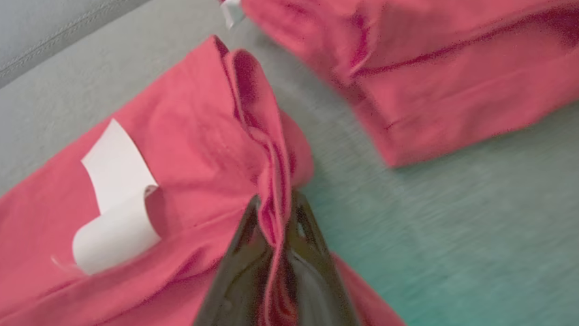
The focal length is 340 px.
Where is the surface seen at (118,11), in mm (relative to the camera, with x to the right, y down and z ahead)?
(-208, -183, 401)

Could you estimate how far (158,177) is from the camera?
0.402 feet

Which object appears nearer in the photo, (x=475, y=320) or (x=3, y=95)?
(x=475, y=320)

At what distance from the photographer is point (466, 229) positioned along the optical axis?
0.11 metres

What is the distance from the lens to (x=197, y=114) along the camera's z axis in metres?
0.12

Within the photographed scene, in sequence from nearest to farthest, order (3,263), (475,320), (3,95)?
(475,320) < (3,263) < (3,95)

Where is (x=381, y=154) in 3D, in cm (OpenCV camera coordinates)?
(3.6, -0.3, 13.4)

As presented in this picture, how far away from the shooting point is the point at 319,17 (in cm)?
12.8

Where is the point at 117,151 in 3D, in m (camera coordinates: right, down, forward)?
(-0.070, -0.005, 0.134)

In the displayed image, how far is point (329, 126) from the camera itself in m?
0.15

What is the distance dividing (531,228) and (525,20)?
0.07 metres

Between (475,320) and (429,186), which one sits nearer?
(475,320)

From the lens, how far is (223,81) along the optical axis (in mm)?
120

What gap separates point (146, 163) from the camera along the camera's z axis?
0.13m

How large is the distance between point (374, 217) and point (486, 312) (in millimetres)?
43

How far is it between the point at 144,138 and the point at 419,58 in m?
0.11

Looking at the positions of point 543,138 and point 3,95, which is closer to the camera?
point 543,138

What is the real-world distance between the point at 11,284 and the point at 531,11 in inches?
8.11

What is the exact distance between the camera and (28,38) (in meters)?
0.39

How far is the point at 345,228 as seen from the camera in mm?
122

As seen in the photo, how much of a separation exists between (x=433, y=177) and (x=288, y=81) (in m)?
0.08

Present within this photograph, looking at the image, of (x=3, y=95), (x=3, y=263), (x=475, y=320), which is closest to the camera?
(x=475, y=320)
